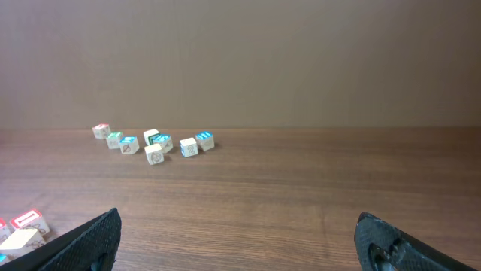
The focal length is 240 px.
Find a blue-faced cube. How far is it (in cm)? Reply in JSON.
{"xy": [204, 138], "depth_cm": 53.3}
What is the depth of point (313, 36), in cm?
52.6
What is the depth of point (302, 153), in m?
0.507
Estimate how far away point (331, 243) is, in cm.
30.2
